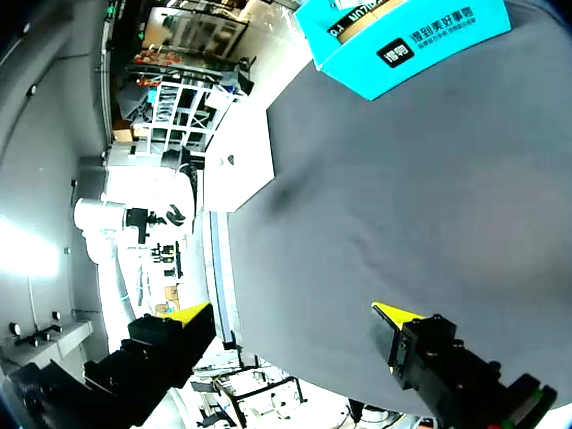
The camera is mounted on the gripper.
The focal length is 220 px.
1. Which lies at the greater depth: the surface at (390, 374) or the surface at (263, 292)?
the surface at (263, 292)
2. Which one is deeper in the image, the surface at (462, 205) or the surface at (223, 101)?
the surface at (223, 101)
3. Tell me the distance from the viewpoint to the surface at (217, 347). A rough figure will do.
around 213 centimetres
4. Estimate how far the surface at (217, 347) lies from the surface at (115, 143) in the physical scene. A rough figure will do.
around 513 centimetres
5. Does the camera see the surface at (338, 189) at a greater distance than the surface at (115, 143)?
nope
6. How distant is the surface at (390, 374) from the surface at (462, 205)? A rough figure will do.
around 36 centimetres
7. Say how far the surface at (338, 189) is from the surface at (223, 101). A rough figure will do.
around 347 centimetres
